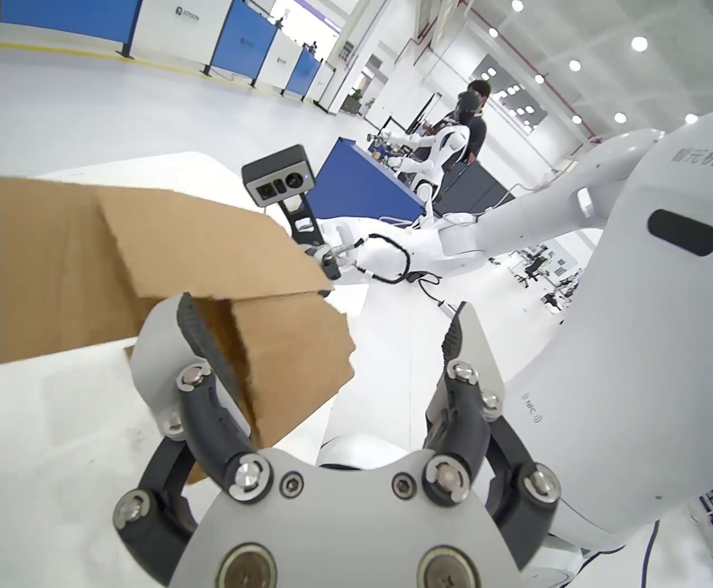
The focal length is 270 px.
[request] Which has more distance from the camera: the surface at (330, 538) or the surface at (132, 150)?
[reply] surface at (132, 150)
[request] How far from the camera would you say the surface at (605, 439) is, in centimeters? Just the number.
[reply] 23.4
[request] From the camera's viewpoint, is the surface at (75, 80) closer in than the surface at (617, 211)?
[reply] no
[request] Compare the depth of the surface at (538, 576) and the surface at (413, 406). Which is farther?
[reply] surface at (413, 406)
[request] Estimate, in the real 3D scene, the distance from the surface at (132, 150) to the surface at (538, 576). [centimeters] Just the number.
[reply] 249.8
